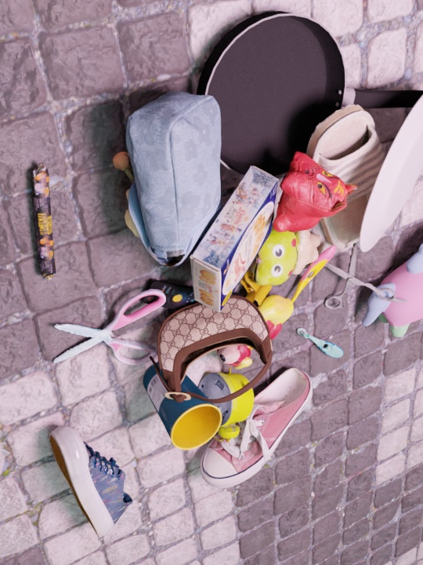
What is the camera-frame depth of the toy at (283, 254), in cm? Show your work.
Edges: (256, 257), (317, 257)
Actual size across the view ≈ 8.7 cm
Apparent size = 317 - 256 = 61 px
Focal length ≈ 720 px
Distance from the camera = focal length * actual size / apparent size = 720 * 8.7 / 61 = 102.7 cm
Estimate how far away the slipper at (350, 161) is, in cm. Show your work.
Edges: (360, 105), (321, 233)
Actual size across the view ≈ 18.6 cm
Apparent size = sqrt((360 - 321)^2 + (233 - 105)^2) = 134 px
Distance from the camera = focal length * actual size / apparent size = 720 * 18.6 / 134 = 99.9 cm
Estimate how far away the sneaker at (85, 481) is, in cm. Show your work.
Edges: (55, 427), (109, 530)
Actual size across the view ≈ 17.0 cm
Apparent size = sqrt((109 - 55)^2 + (530 - 427)^2) = 116 px
Distance from the camera = focal length * actual size / apparent size = 720 * 17.0 / 116 = 105.5 cm
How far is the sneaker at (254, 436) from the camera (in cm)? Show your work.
Edges: (310, 378), (208, 483)
Actual size across the view ≈ 23.5 cm
Apparent size = sqrt((310 - 208)^2 + (483 - 378)^2) = 146 px
Distance from the camera = focal length * actual size / apparent size = 720 * 23.5 / 146 = 115.9 cm
